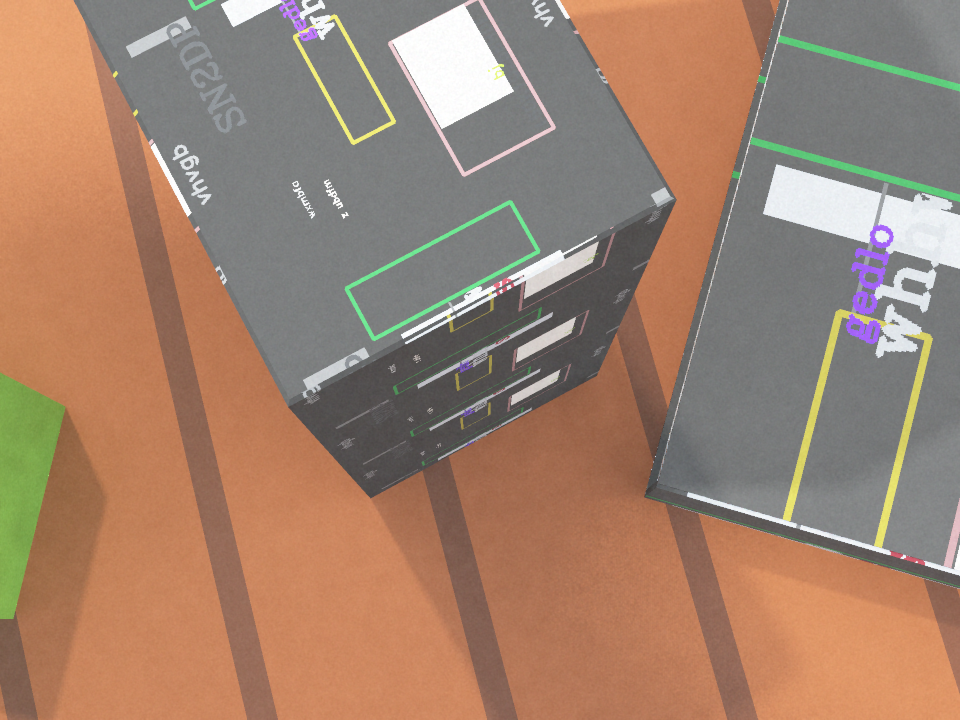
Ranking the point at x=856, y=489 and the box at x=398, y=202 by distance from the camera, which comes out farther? In this photo, of the point at x=856, y=489 and the box at x=398, y=202, the more distant one is the point at x=856, y=489.
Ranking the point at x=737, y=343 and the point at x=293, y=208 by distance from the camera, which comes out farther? In this photo, of the point at x=737, y=343 and the point at x=293, y=208, the more distant one is the point at x=737, y=343.
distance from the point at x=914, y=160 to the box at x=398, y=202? The segment joining the point at x=914, y=160 and the box at x=398, y=202 has a length of 188 millimetres.
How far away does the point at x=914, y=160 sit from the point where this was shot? In this image, the depth of the point at x=914, y=160 is roughly 370 millimetres.
